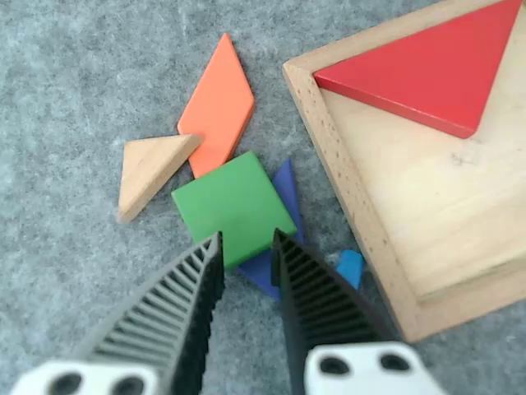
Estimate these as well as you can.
Find the distance between the orange parallelogram at column 218, row 105 and the camera. Measure in millimeters. Answer in a sentence. Answer: From the lens, the orange parallelogram at column 218, row 105 is about 157 mm away.
how long the orange parallelogram at column 218, row 105 is? Measure in millimeters. Answer in a sentence. Answer: Based on the photo, the length of the orange parallelogram at column 218, row 105 is estimated at 50 mm.
From this vantage point, how far off is the plain wooden triangle at column 148, row 169? Measure in millimeters. Answer in a sentence. Answer: The plain wooden triangle at column 148, row 169 has a depth from the camera of 153 mm.
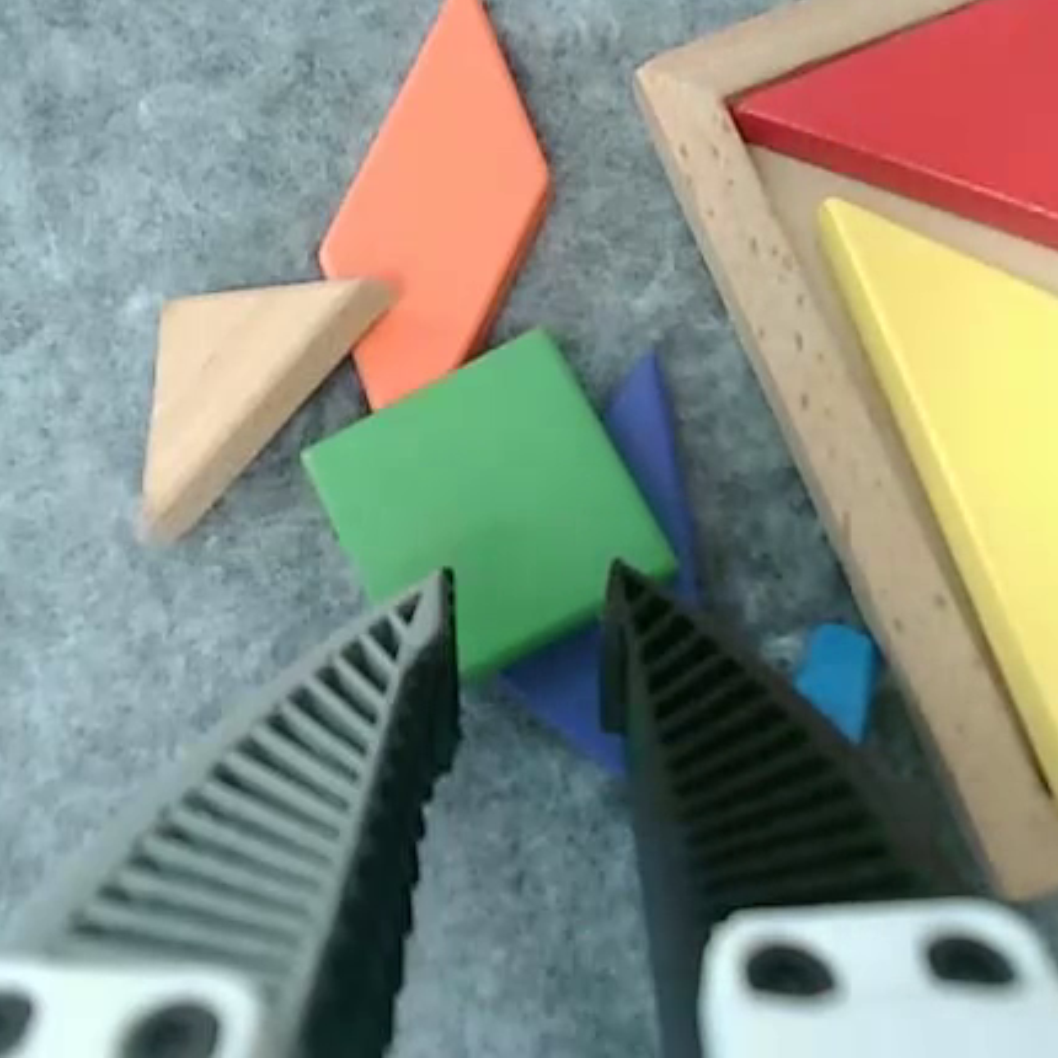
Find the distance between the small triangle at column 244, row 382 and the camera. Measure in millimeters. Answer in a sentence. Answer: From the lens, the small triangle at column 244, row 382 is about 153 mm away.
how long the parallelogram at column 441, row 210 is? Measure in millimeters. Answer in a sentence. Answer: Based on the photo, the length of the parallelogram at column 441, row 210 is estimated at 50 mm.
From this vantage point, how far off is the parallelogram at column 441, row 210? Measure in millimeters. Answer in a sentence. Answer: The parallelogram at column 441, row 210 has a depth from the camera of 157 mm.
